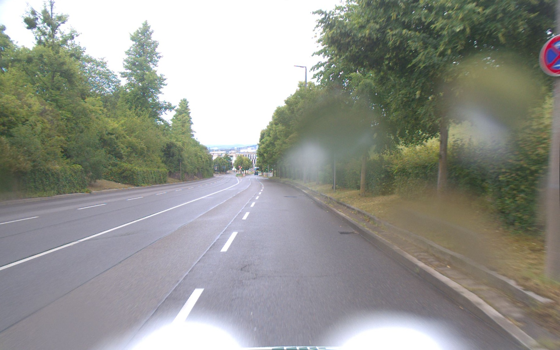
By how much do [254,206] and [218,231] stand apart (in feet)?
26.7

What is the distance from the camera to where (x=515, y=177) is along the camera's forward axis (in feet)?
27.5

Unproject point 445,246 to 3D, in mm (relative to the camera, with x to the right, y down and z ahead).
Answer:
(2688, 1183, 7885)

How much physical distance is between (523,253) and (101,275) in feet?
20.1

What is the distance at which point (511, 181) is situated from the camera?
888 centimetres

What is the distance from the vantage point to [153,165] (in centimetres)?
4488

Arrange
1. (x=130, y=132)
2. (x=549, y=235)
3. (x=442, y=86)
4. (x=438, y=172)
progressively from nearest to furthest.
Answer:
(x=549, y=235) → (x=442, y=86) → (x=438, y=172) → (x=130, y=132)

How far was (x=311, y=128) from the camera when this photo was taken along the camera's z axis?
1155 inches

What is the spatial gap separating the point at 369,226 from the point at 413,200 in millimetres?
3653

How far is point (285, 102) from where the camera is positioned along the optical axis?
48.1 metres

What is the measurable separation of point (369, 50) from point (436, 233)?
398cm

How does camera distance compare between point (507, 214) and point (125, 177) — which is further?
point (125, 177)

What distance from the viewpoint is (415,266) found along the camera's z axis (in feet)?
24.6

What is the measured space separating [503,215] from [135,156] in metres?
36.6

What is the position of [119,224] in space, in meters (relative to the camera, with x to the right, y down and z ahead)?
(-4.61, 1.40, 13.17)

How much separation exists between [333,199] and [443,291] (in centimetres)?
1609

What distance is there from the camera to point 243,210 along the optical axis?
60.3 ft

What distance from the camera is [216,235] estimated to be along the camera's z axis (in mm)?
11155

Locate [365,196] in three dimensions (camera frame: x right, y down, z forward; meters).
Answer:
(3.46, 0.98, 20.22)

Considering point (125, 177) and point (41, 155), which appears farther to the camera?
point (125, 177)

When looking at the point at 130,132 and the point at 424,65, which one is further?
the point at 130,132

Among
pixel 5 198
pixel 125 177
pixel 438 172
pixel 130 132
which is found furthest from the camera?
pixel 130 132

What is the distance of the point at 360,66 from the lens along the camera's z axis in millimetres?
11190
